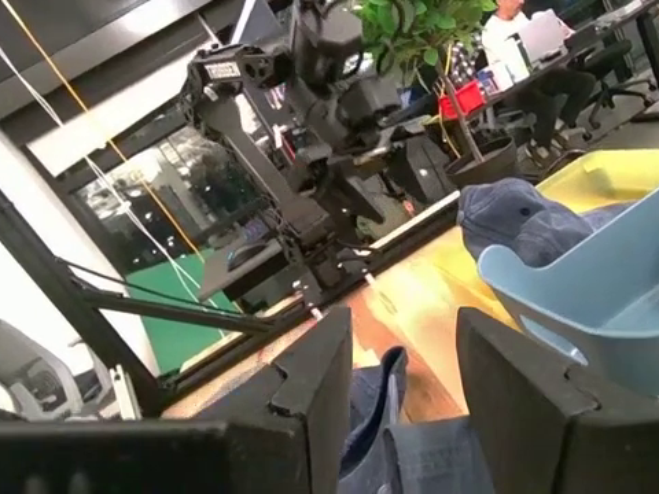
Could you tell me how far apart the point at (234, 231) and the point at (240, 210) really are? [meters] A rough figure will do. 0.2
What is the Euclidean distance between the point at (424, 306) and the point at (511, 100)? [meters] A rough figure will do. 2.8
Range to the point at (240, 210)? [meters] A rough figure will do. 3.6
